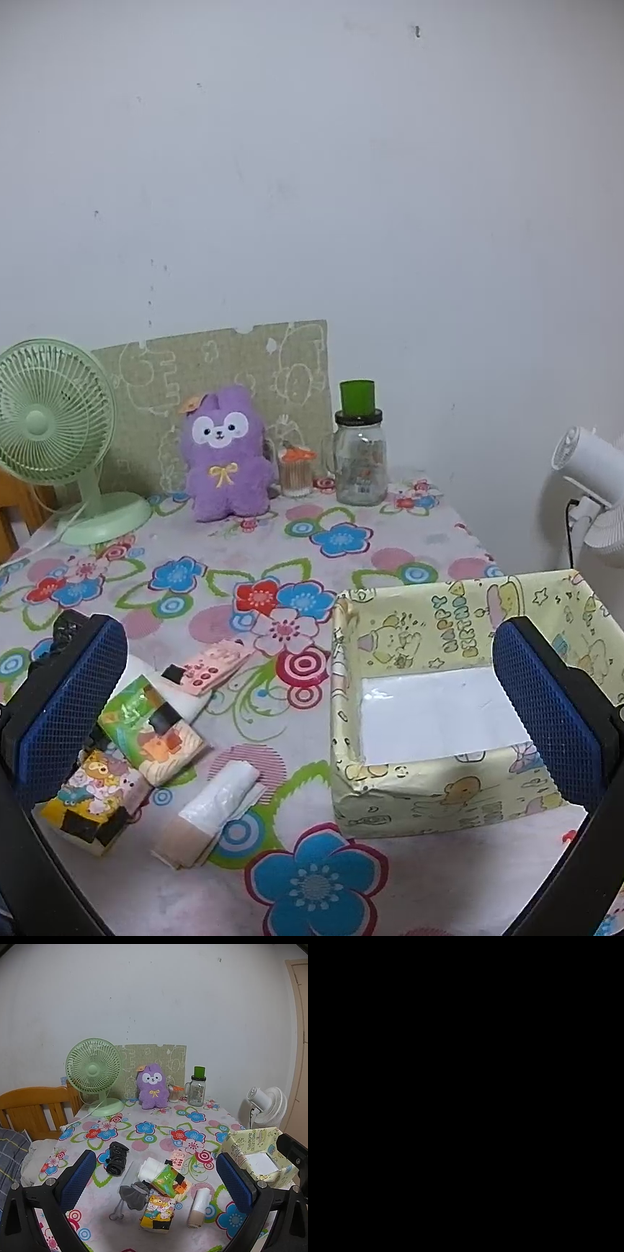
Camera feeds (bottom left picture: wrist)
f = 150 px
### Compute the depth of the spot at x=223, y=1205 in camera coordinates. In inches, please. Answer in a sentence.
The spot at x=223, y=1205 has a depth from the camera of 8.6 in.

### Is the spot at x=206, y=1228 or the spot at x=90, y=1071 the nearer one? Answer in a sentence.
In the comparison between the spot at x=206, y=1228 and the spot at x=90, y=1071, the closer to the camera is the spot at x=206, y=1228.

### Depth to the grey drawstring pouch at x=135, y=1195, please. In inches, please. Answer in a sentence.
From the lens, the grey drawstring pouch at x=135, y=1195 is about 9.0 in away.

### Is it the spot at x=161, y=1054 or the spot at x=203, y=1190 that's farther from the camera? Answer in a sentence.
Ranking the spot at x=161, y=1054 and the spot at x=203, y=1190 by depth, the farther comes out as the spot at x=161, y=1054.

